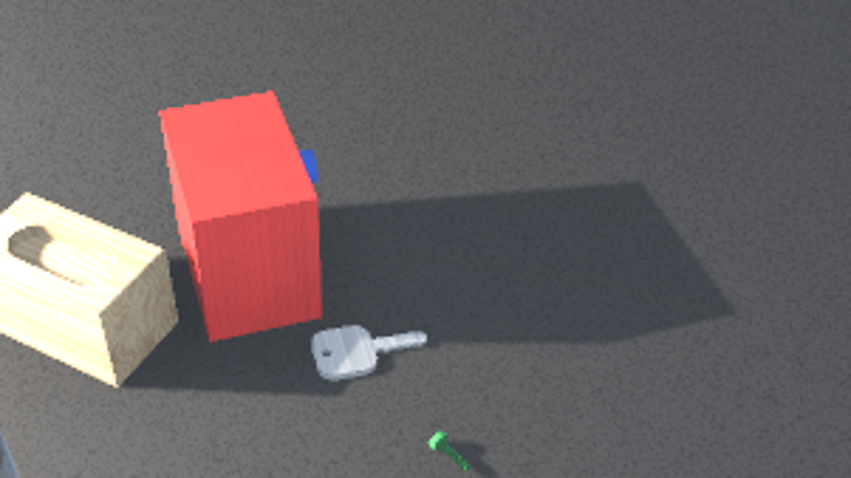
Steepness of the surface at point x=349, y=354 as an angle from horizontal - 1°
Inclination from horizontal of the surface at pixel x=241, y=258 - 90°
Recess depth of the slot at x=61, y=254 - 0.6 centimeters
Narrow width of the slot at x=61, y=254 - 1.9 centimeters
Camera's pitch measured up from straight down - 47°
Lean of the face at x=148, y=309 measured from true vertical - 0°
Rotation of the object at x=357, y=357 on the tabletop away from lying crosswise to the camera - 16°
